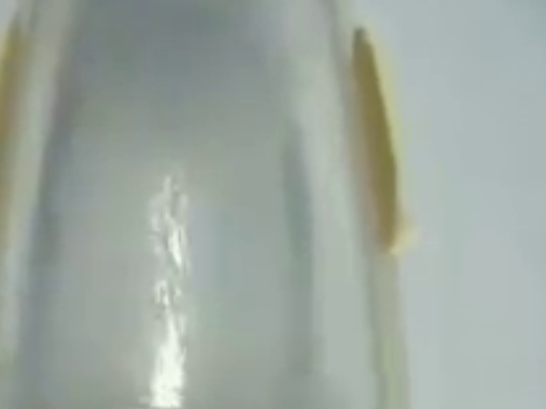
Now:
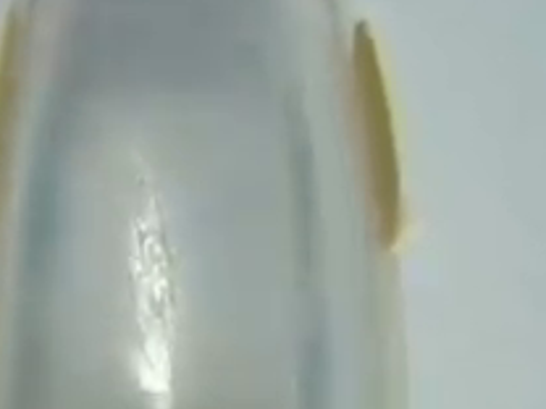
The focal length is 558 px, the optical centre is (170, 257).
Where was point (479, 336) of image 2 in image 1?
out of view
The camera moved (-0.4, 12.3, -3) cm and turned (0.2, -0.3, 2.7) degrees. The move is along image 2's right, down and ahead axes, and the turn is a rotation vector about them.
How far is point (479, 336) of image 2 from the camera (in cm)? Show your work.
Same point in image 1: out of view, so can't triangulate
Depth by eye ≈ 20.3 cm
